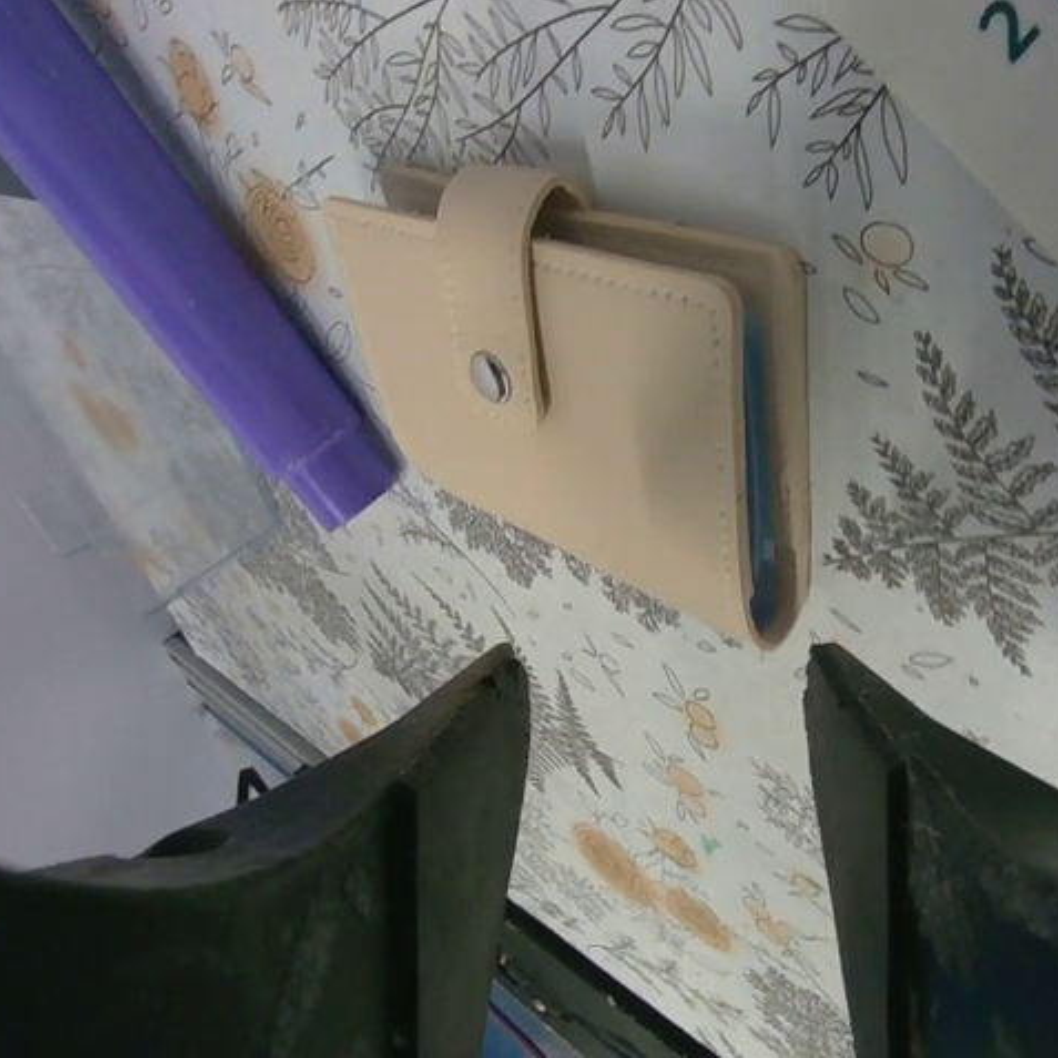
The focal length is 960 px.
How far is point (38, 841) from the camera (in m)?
0.744
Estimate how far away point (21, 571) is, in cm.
67.8
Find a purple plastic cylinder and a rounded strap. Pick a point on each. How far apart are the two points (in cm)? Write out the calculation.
Purple plastic cylinder: pixel (1, 47), depth ≈ 23.0 cm
Rounded strap: pixel (495, 198), depth ≈ 15.8 cm
Offset across the image ≈ 14.8 cm
Depth offset = 23.0 − 15.8 = 7.2 cm
Distance = √(offset across the image² + depth offset²) = √(14.8² + 7.2²) = 16.5 cm
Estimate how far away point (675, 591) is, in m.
0.187
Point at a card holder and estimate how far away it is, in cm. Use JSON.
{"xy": [562, 320], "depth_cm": 15.9}
